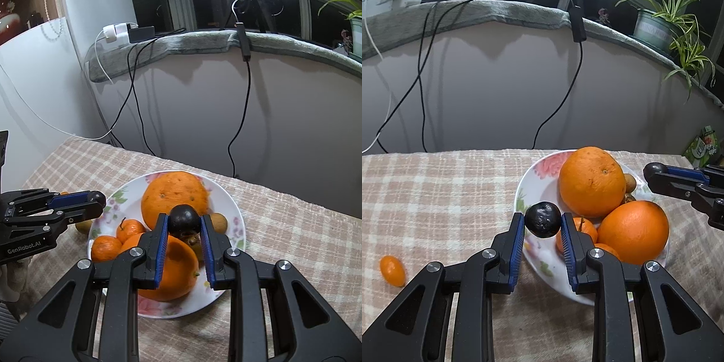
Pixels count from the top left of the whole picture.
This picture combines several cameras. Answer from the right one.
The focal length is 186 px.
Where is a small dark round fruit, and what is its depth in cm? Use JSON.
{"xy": [543, 223], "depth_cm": 11.2}
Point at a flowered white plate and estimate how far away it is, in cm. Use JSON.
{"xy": [535, 169], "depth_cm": 19.1}
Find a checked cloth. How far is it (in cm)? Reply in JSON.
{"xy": [426, 196], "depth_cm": 17.0}
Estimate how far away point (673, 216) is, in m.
0.235
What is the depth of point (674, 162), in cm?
34.5
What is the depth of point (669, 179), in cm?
13.0
